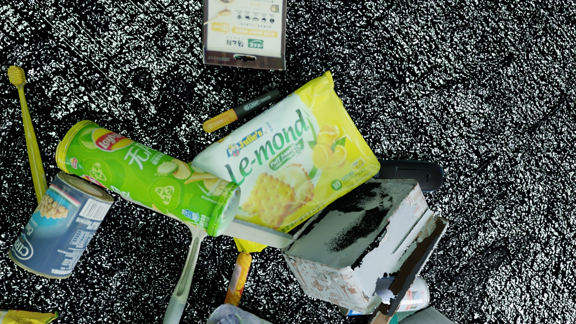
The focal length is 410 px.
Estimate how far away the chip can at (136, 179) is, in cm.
51.1
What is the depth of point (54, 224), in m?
0.479
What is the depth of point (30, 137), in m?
0.521
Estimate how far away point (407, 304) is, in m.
0.613
